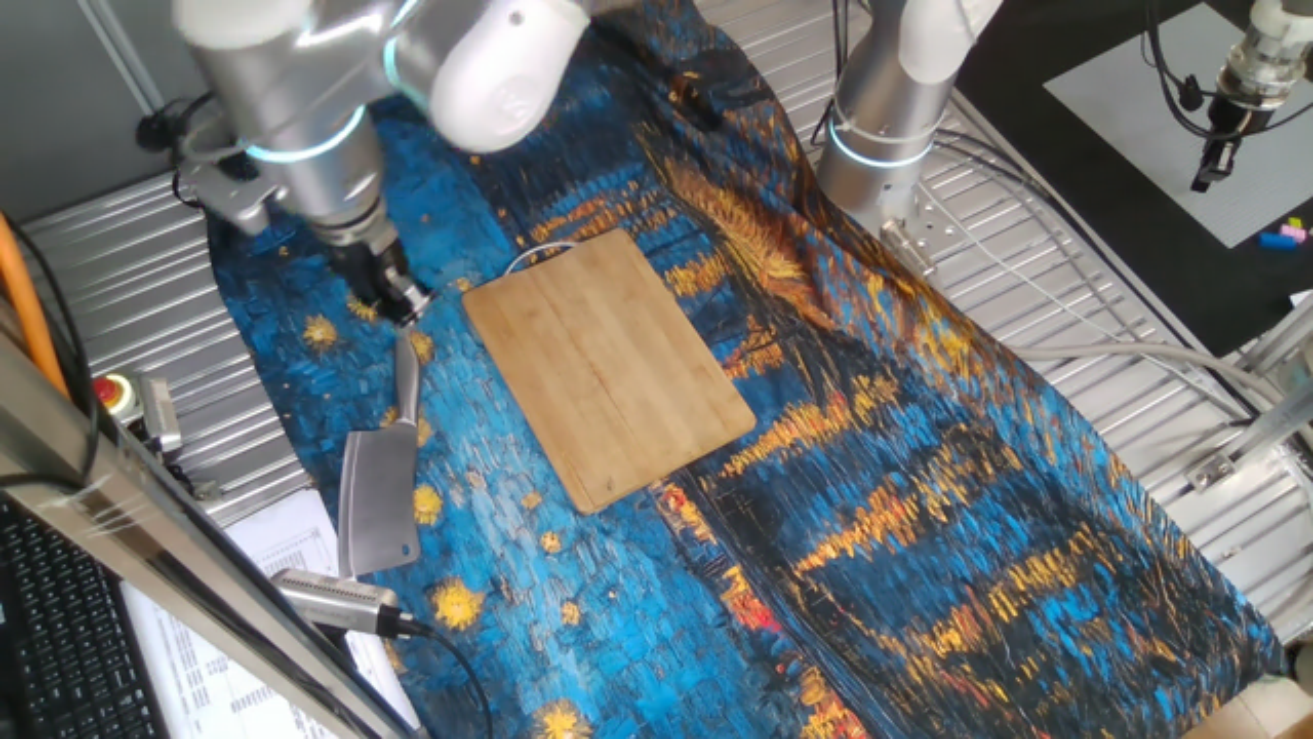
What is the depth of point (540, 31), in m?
0.646
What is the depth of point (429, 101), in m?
0.660
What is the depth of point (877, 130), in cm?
106.5
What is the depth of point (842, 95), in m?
1.080
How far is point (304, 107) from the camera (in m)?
0.693
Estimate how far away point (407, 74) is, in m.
0.670
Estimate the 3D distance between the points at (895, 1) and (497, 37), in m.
0.464
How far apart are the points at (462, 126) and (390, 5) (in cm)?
9.7
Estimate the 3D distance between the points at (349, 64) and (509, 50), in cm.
12.7
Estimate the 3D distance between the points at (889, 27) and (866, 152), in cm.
17.2
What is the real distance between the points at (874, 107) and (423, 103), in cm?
55.9
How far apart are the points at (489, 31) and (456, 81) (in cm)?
3.9
